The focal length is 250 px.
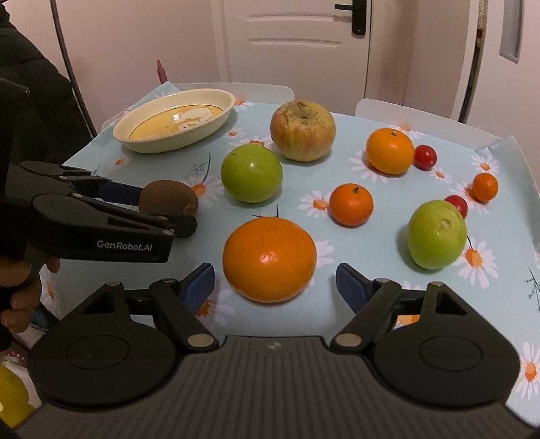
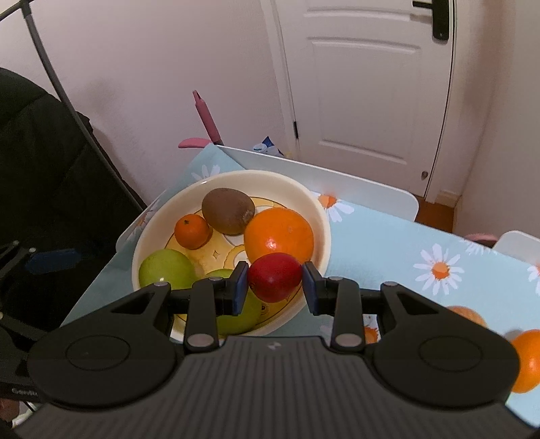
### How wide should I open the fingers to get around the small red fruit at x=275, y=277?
3.0 cm

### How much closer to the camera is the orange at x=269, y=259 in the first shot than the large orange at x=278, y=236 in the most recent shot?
6.2 cm

